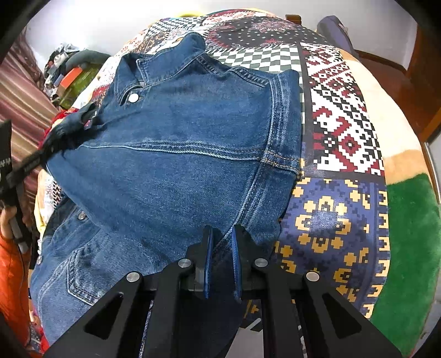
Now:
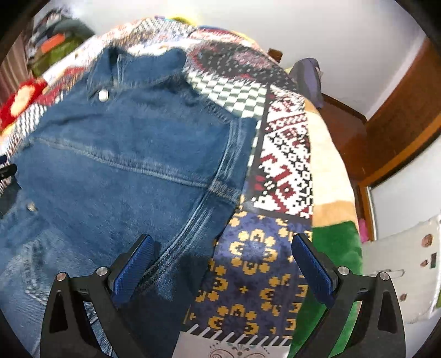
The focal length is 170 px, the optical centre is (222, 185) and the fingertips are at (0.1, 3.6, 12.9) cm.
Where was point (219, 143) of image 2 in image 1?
[263, 108]
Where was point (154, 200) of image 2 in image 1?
[204, 182]
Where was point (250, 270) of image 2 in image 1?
[321, 247]
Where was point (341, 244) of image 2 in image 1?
[418, 204]
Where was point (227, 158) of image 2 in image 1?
[276, 121]
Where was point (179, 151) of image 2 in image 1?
[223, 126]
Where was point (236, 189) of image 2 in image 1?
[293, 156]
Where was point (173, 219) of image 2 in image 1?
[227, 201]
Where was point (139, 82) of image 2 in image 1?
[165, 76]
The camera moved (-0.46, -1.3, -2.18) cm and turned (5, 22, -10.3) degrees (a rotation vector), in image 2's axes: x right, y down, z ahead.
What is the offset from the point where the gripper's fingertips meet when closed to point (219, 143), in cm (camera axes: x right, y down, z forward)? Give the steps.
In image 1: (263, 108)
Lens distortion: too large to triangulate
Depth by eye ≈ 17.1 cm
Right of the camera = (x - centre x) × depth / focal length = (219 - 222) × 17.1 / 170 = -0.3 cm
Down from the camera = (y - centre y) × depth / focal length = (143 - 185) × 17.1 / 170 = -4.2 cm
Offset = (right, down, depth) - fingertips = (-0.3, -4.2, 17.1) - (0.1, 3.6, 12.9) = (-0.4, -7.8, 4.2) cm
Between the fingers? no
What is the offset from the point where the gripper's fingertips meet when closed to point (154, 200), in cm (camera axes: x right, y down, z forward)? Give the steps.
In image 1: (204, 182)
Lens distortion: too large to triangulate
Depth by eye ≈ 14.0 cm
Right of the camera ≈ -6.0 cm
Down from the camera ≈ 1.3 cm
Offset = (right, down, depth) - fingertips = (-6.0, 1.3, 14.0) - (0.1, 3.6, 12.9) = (-6.1, -2.3, 1.1) cm
Between the fingers? no
